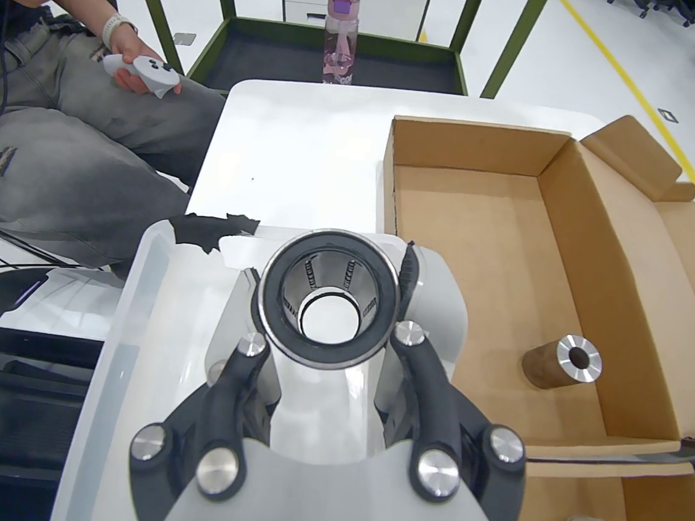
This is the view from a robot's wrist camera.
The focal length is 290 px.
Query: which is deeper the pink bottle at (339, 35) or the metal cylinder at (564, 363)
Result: the pink bottle
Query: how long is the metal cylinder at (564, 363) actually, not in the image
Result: 0.061m
